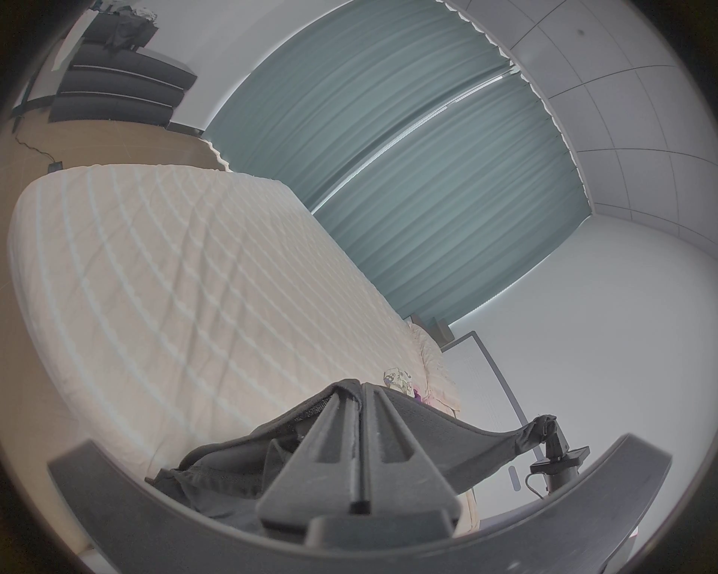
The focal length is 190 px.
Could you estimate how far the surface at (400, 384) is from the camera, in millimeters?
731 millimeters
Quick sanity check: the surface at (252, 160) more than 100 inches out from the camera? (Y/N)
N
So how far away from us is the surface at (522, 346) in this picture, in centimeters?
117.1 centimeters
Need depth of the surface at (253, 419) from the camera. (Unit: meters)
0.303 meters
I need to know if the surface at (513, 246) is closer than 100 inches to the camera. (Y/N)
Y
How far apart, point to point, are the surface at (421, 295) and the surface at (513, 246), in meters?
1.078 meters
